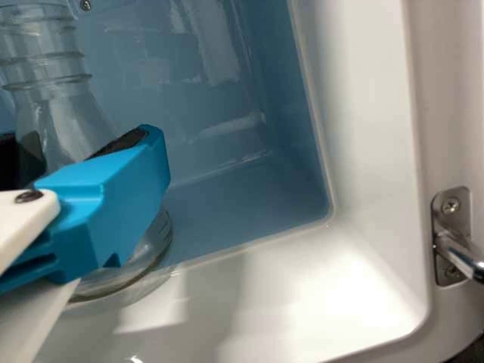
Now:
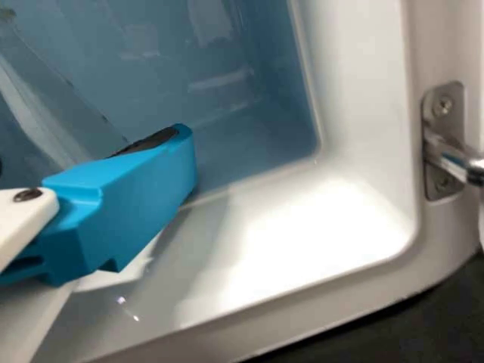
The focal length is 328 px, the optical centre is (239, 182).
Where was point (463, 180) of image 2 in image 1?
[470, 278]
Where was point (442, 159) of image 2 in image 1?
[451, 255]
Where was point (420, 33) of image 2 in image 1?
[428, 144]
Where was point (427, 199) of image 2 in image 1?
[437, 284]
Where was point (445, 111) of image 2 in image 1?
[452, 210]
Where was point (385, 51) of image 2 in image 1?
[395, 149]
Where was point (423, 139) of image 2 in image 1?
[433, 232]
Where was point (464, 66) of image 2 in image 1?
[470, 174]
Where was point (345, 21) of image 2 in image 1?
[358, 110]
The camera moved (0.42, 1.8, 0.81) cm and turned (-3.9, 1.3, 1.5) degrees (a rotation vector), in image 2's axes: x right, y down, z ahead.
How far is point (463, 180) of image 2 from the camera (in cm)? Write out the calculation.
In image 1: (470, 278)
Lens distortion: small
Without the rotation = (470, 278) rotated by (3.9, -1.3, -1.5) degrees = (457, 247)
Parallax in y = 247 - 180 = 67 px
Pixels from centre = 247 - 182 = 65 px
Depth = (focal length × move down - pixels from centre × move ahead) / parallax = (328 × 1.8 - 65 × 0.81) / 67 = (590.4 - 52.65) / 67 = 537.75 / 67 = 8.0 cm
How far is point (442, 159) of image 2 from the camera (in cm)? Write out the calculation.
In image 1: (451, 255)
Lens distortion: small
Without the rotation = (451, 255) rotated by (3.9, -1.3, -1.5) degrees = (440, 226)
Parallax in y = 226 - 159 = 67 px
Pixels from centre = 226 - 182 = 44 px
Depth = (focal length × move down - pixels from centre × move ahead) / parallax = (328 × 1.8 - 44 × 0.81) / 67 = (590.4 - 35.64) / 67 = 554.76 / 67 = 8.3 cm
